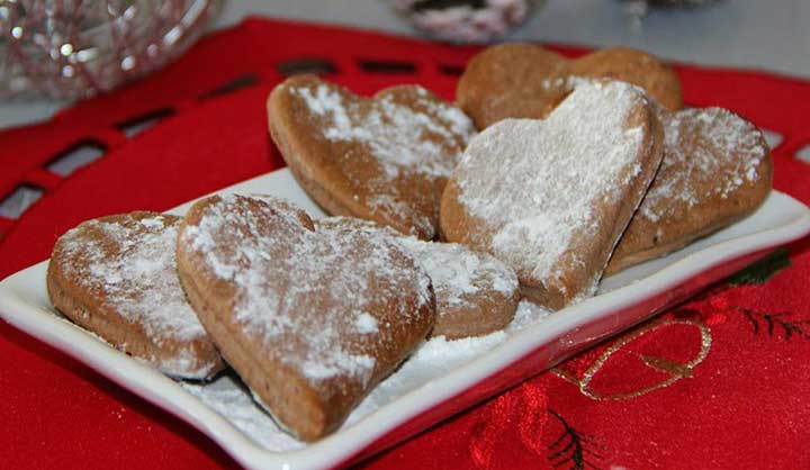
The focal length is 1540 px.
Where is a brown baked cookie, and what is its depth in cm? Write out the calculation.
Location: (302, 306)
Opposite edges: (185, 223), (392, 369)
Size in the image = √((392 - 185)² + (369 - 223)²) = 253 px
Actual size ≈ 5.5 cm
Depth = focal length · actual size / size in the image = 1540 · 5.5 / 253 = 33.5 cm
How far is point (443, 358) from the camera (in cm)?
35.7
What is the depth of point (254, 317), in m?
0.325
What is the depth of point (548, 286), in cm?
36.8
